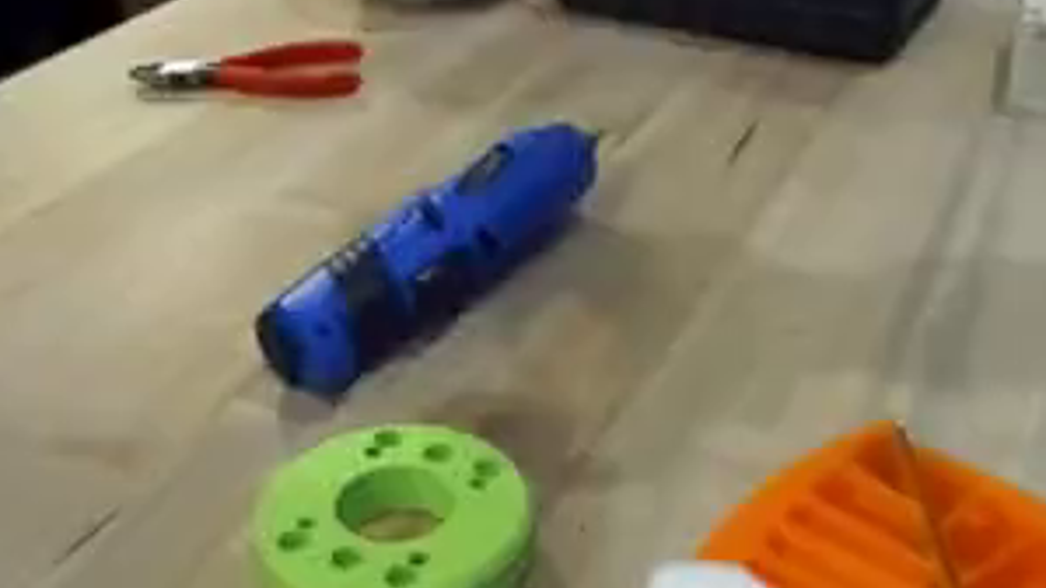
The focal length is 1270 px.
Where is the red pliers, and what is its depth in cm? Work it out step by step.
Position in the image: (299, 71)
Edge pixels: (134, 68), (355, 68)
Apparent span = 355 − 134 = 221 px
Real span ≈ 12.7 cm
Depth = focal length × real span / apparent span = 1270 × 12.7 / 221 = 73.0 cm
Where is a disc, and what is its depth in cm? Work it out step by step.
Position in the image: (393, 533)
Edge pixels: (253, 532), (533, 532)
Apparent span = 533 − 253 = 280 px
Real span ≈ 8.7 cm
Depth = focal length × real span / apparent span = 1270 × 8.7 / 280 = 39.5 cm
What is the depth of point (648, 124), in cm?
70.5
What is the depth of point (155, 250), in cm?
58.2
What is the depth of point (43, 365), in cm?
50.7
